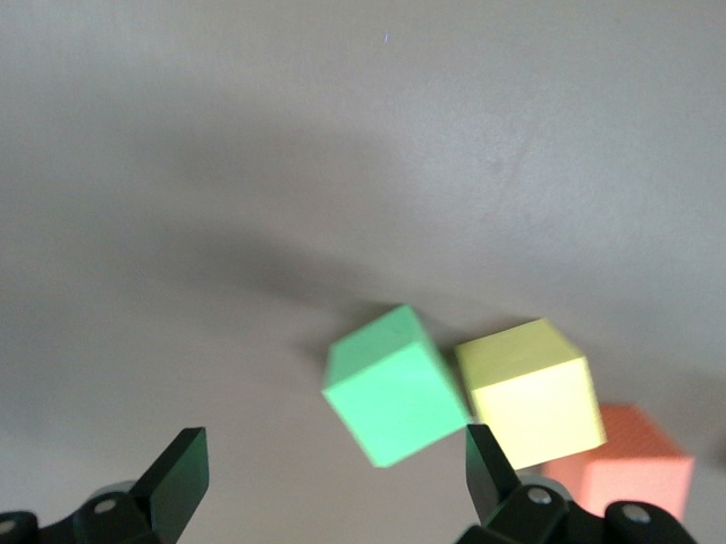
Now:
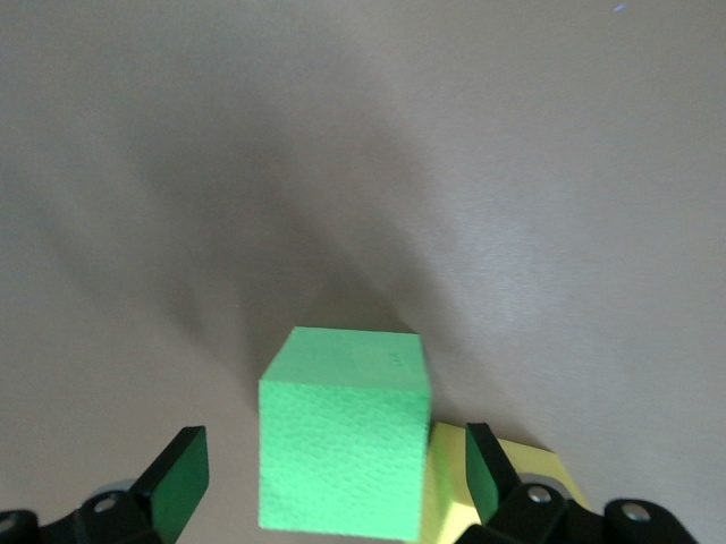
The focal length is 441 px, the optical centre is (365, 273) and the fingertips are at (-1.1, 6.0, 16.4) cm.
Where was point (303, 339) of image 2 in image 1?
[340, 351]
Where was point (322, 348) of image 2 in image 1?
[353, 350]
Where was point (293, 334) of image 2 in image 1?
[333, 352]
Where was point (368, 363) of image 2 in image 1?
[382, 344]
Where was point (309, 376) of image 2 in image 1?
[350, 373]
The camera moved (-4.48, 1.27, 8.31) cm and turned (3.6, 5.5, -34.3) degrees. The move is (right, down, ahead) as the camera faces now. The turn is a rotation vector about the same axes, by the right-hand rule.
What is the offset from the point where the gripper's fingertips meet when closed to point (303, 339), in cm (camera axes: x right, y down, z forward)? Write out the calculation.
In image 1: (340, 351)
Lens distortion: small
Without the rotation = (340, 351) rotated by (-3.6, -5.5, 34.3) degrees = (250, 339)
Shift in x = 250 − 303 = -53 px
Pixels from centre = 250 − 365 = -115 px
Depth = (focal length × move right − pixels from centre × move ahead) / shift = (441 × (-4.48) − (-115) × 8.31) / (-53) = (-1975.68 − (-955.65)) / (-53) = -1020.03 / (-53) = 19.2 cm
Right of the camera = (x − centre x) × depth / focal length = (303 − 365) × 19.2 / 441 = -2.7 cm
Down from the camera = (y − centre y) × depth / focal length = (339 − 273) × 19.2 / 441 = 2.9 cm
From the fingertips = (right, down, depth) − fingertips = (-2.7, 2.9, 19.2) − (-1.1, 6.0, 16.4) = (-1.6, -3.1, 2.8) cm
Would the fingertips close on that exact spot? no
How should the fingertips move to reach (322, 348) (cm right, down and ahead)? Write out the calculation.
In image 1: (353, 350)
Lens distortion: small
Without the rotation = (353, 350) rotated by (-3.6, -5.5, 34.3) degrees = (262, 345)
Shift in x = 262 − 322 = -60 px
Pixels from centre = 262 − 365 = -103 px
Depth = (focal length × move right − pixels from centre × move ahead) / shift = (441 × (-4.48) − (-103) × 8.31) / (-60) = (-1975.68 − (-855.93)) / (-60) = -1119.75 / (-60) = 18.7 cm
Right of the camera = (x − centre x) × depth / focal length = (322 − 365) × 18.7 / 441 = -1.8 cm
Down from the camera = (y − centre y) × depth / focal length = (348 − 273) × 18.7 / 441 = 3.2 cm
From the fingertips = (right, down, depth) − fingertips = (-1.8, 3.2, 18.7) − (-1.1, 6.0, 16.4) = (-0.7, -2.8, 2.3) cm
Would the fingertips close on that exact spot? no
